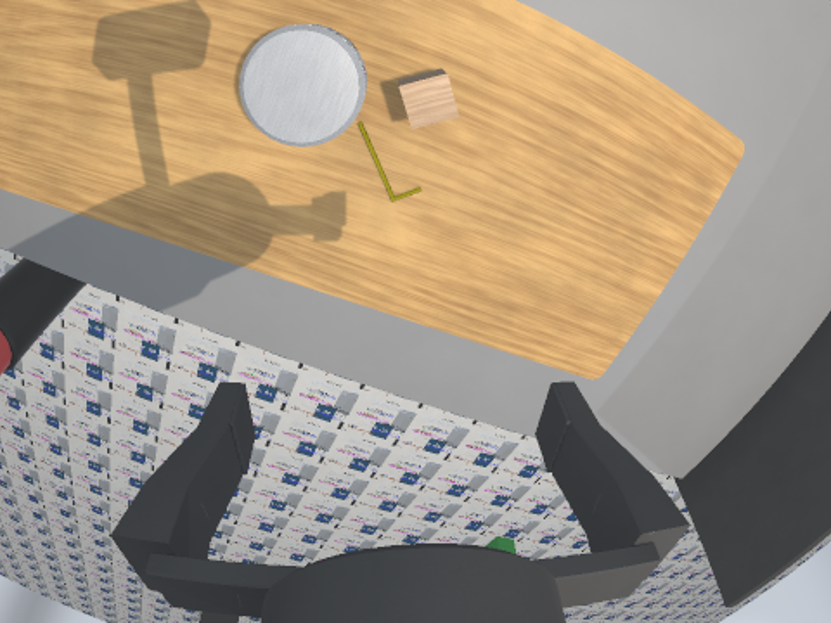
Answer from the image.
[INFO] TCP lateral offset to the block at (428, 97): 29 mm right
[INFO] the block at (428, 97) ahead of fingertips along the approach axis: 215 mm
[INFO] L/R of the spot at (347, 262) w.r.t. gripper: left
[INFO] the can at (303, 85) sideways correction: 52 mm left
[INFO] the can at (303, 85) camera depth: 299 mm
[INFO] the spot at (232, 102) lateral position vs fingertips: 111 mm left
